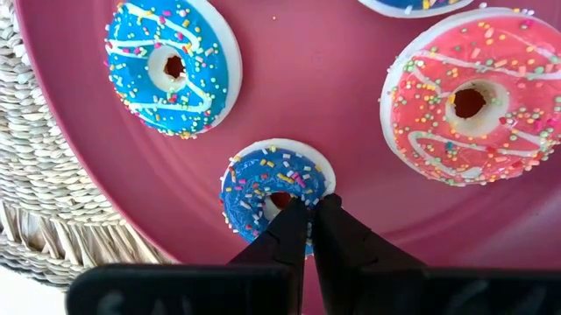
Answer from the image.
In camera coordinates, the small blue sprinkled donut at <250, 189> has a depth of 10.7cm.
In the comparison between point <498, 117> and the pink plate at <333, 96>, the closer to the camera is point <498, 117>.
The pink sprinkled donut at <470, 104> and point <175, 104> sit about 9.3cm from each other.
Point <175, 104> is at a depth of 9.9cm.
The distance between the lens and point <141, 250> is 16.5cm.
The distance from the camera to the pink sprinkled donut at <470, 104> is 7.9cm.
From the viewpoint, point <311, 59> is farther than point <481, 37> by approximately 2.6cm.
